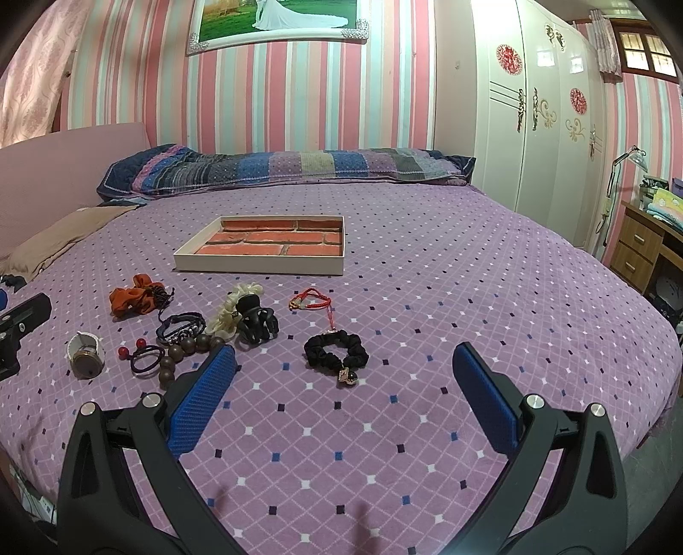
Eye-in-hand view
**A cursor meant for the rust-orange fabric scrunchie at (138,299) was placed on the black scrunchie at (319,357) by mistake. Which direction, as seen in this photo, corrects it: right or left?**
left

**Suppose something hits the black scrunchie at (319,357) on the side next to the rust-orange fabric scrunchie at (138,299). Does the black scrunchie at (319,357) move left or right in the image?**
right

